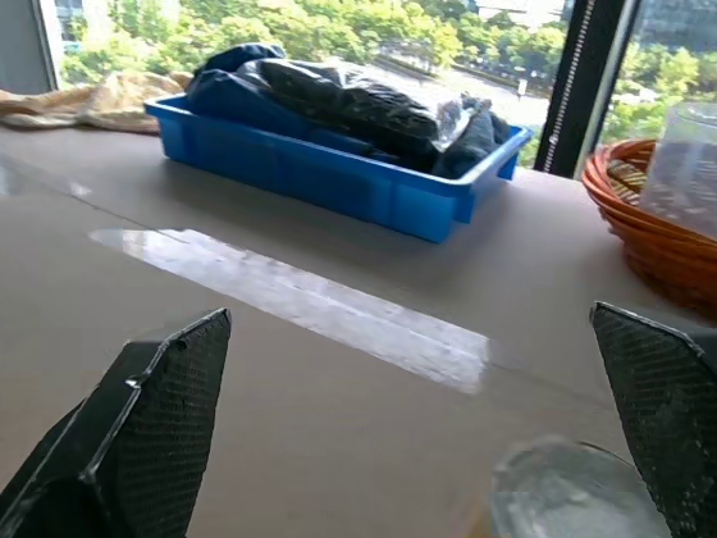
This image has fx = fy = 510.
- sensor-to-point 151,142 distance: 0.623 metres.
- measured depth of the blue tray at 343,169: 0.422 metres.
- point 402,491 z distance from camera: 0.215 metres.
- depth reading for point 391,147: 0.450 metres.
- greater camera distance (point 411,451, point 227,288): Point 227,288.
